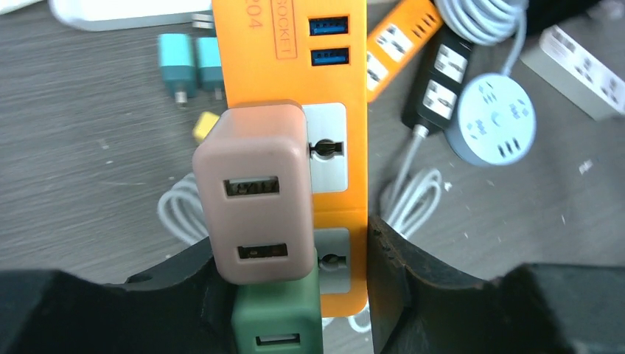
Q1. Tell me which of the spot at x=214, y=155 and the spot at x=589, y=178 sits nearer to the lens.
A1. spot at x=214, y=155

Q2. Can you tell how far the spot at x=291, y=138 is from the camera? I need it in mm. Number only.
A2. 72

Q3. Find the difference in distance from the camera, the spot at x=552, y=118 versus the spot at x=295, y=122. I need it in mm. Number only.
A3. 359

Q4. If you stretched a string from the spot at x=552, y=118 straight to the spot at x=291, y=138, how long would it be? I need it in mm. Number only.
A4. 506

Q5. Is the spot at x=413, y=200 set back farther from the camera than the spot at x=305, y=338?
A5. yes

Q6. what is distance between the spot at x=589, y=178 and the spot at x=305, y=338
I need it in mm. Number only.
A6. 531

Q7. Kindly provide the distance between the spot at x=214, y=155 and the spot at x=413, y=200. I need it in mm. Number only.
A7. 279

